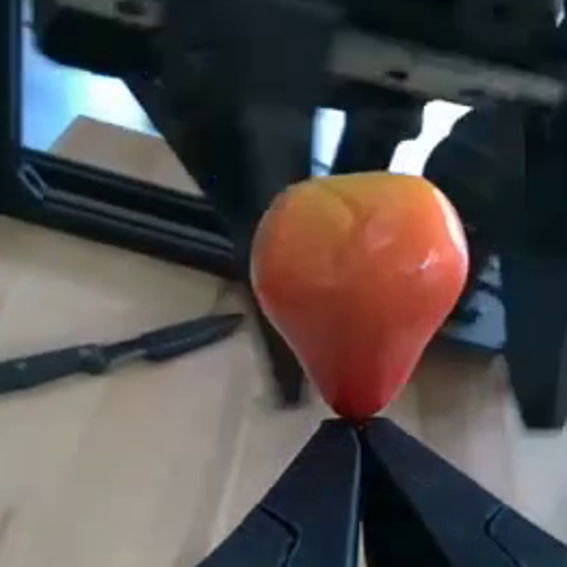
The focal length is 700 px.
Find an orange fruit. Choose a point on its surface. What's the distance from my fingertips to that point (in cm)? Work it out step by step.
Where the fingertips would meet: pixel (368, 443), depth ~ 10.9 cm
Orange fruit: pixel (362, 291), depth ~ 9.3 cm
Forward = object depth - fingertip depth = 9.3 - 10.9 = -1.6 cm
Right of the fingertips ~ -0.2 cm
Down from the fingertips ~ -2.3 cm
Total distance = sqrt(forward**2 + right**2 + down**2) = sqrt((-1.6)**2 + (-0.2)**2 + (-2.3)**2) = 2.8 cm
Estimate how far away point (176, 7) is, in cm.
12.9
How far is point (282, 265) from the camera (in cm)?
9.6
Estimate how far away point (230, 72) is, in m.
0.134
